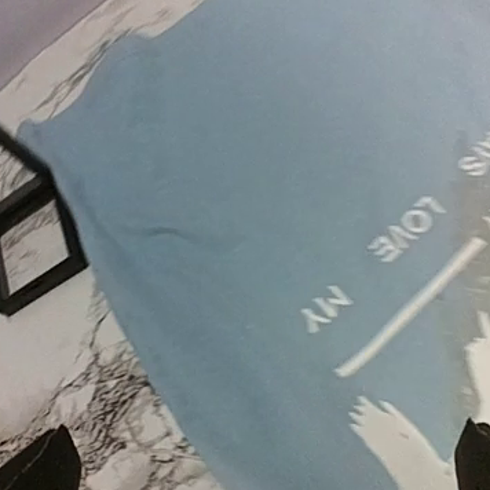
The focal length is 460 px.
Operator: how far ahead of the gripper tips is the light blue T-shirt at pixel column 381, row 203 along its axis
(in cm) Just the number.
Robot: 15
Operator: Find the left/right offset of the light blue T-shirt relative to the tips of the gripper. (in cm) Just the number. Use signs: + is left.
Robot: -6
